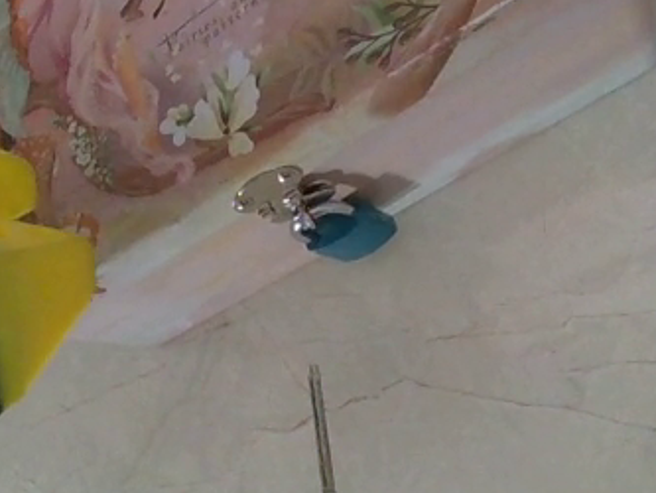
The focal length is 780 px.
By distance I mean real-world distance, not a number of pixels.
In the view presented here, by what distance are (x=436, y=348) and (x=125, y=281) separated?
0.359ft

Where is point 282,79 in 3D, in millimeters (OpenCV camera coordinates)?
(-13, -47, 220)

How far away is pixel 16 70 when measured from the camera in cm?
27.7

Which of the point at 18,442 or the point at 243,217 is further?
the point at 18,442

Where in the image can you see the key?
(326,458)

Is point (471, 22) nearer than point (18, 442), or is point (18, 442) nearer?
point (471, 22)

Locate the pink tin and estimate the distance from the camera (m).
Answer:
(284, 8), 0.225 m

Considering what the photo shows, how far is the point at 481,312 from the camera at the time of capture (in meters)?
0.268

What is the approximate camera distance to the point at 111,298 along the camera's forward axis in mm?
263

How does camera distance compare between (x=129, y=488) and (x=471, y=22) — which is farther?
(x=129, y=488)

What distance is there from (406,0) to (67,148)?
12.4cm

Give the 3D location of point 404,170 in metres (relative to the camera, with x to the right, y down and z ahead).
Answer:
(0.025, -0.024, 0.254)

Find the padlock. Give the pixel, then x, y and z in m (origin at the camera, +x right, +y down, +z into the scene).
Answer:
(353,231), at (0.009, -0.005, 0.257)

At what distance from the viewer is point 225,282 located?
29.2cm

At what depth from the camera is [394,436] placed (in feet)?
0.903

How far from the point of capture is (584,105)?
26.4 centimetres

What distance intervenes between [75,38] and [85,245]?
11.8 centimetres

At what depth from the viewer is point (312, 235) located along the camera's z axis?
251 millimetres

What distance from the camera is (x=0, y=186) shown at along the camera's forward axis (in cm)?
22.8

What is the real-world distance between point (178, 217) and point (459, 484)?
130 millimetres
